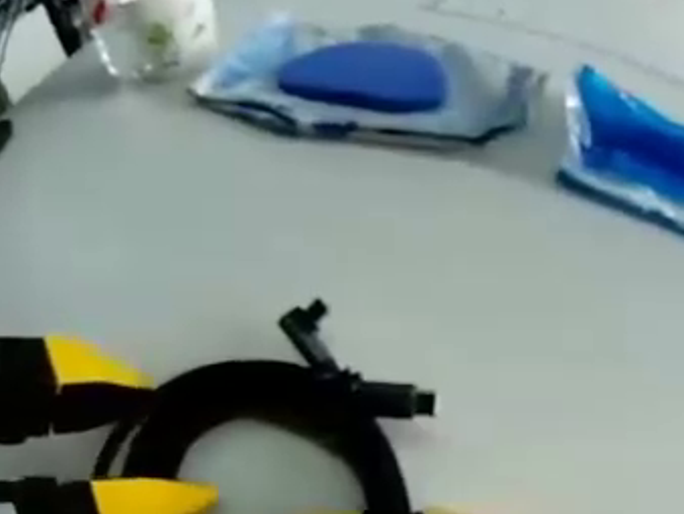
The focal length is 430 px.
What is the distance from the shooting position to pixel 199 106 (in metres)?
0.273

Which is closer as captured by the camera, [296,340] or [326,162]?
[296,340]

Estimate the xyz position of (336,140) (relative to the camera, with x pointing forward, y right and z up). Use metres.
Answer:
(0.225, -0.003, 0.063)

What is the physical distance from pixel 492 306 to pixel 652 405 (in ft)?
0.242

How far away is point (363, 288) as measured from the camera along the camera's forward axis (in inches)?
6.48

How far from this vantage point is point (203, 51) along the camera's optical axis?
30.2 cm

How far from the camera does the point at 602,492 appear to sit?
105 millimetres

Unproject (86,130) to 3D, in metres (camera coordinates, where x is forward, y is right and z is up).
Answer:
(0.290, -0.205, 0.108)

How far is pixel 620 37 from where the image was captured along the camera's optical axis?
0.316 meters

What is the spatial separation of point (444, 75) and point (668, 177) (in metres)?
0.141

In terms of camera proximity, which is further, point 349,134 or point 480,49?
point 480,49

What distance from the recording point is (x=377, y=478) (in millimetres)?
117

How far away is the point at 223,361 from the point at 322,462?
51mm

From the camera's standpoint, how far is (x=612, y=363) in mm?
132

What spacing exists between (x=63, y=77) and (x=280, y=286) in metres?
0.451

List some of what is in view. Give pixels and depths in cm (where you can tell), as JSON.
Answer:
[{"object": "printed paper cup", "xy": [162, 33], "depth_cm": 27.0}, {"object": "coiled black cable", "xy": [253, 407]}]

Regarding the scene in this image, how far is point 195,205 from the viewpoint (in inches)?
8.19
